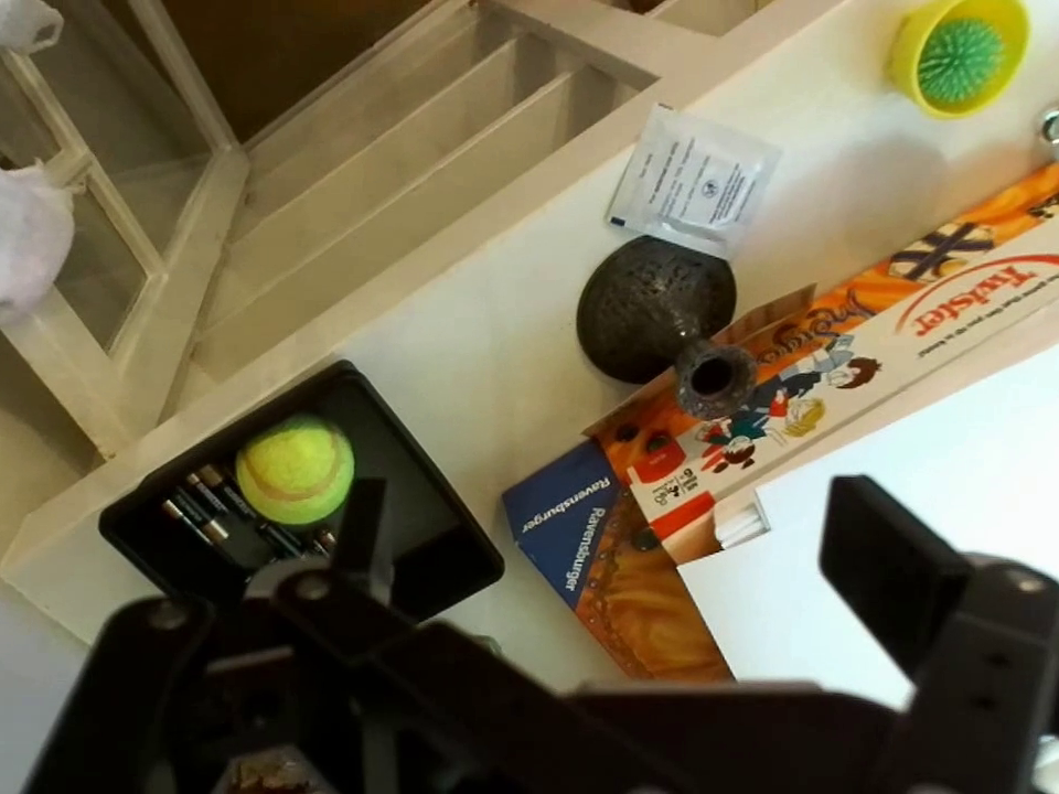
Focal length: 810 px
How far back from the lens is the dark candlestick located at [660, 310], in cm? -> 44.8 cm
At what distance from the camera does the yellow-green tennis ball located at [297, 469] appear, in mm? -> 437 mm
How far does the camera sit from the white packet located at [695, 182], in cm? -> 42.6 cm
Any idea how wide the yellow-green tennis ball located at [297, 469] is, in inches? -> 2.5 in
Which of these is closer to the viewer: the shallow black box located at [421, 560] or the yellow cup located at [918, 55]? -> the yellow cup
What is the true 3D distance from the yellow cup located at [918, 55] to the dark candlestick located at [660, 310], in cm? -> 16.9 cm
